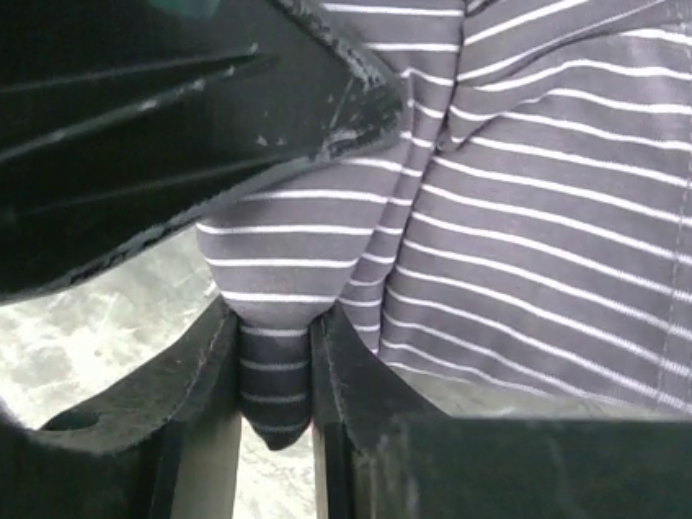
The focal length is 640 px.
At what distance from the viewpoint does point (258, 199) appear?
0.379 ft

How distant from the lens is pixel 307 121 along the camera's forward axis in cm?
10.6

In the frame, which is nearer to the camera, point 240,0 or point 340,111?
point 240,0

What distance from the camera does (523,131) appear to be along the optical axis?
0.421 ft

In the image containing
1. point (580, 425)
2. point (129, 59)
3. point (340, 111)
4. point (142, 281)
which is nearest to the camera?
point (580, 425)

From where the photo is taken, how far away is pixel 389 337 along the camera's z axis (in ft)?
0.490

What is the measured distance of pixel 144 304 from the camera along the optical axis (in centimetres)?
19.6

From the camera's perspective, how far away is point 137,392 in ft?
0.281

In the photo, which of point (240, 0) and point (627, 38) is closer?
point (240, 0)

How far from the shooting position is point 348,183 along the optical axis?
0.388ft

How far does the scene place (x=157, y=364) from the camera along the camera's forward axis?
96 mm

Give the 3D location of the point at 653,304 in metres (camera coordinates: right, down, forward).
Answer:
(0.058, 0.008, 0.125)

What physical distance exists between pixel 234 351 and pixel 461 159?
6.1cm

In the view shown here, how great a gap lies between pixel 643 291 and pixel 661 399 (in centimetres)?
2.1

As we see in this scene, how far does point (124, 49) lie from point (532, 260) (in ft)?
0.292

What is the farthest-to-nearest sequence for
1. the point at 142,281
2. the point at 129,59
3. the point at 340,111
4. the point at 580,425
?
the point at 142,281 > the point at 340,111 > the point at 129,59 > the point at 580,425

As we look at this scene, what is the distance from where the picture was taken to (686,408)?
0.126 metres

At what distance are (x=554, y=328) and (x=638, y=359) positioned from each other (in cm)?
1.6

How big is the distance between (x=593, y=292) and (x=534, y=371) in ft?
0.069

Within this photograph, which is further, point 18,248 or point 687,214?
point 687,214

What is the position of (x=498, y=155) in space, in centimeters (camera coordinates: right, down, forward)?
(3.1, -2.1, 13.1)

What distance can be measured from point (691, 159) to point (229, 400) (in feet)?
0.299

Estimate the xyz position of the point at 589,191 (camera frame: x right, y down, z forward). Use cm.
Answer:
(4.7, -1.3, 12.6)
